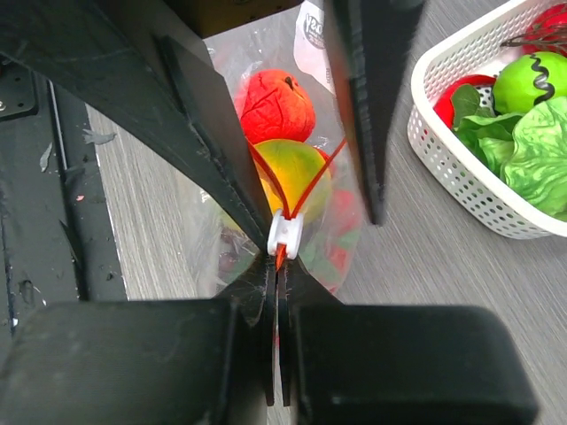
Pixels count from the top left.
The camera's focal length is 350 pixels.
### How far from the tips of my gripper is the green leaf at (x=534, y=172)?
285 mm

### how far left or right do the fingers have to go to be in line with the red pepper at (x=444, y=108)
186 mm to the right

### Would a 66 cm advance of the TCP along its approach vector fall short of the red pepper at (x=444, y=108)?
no

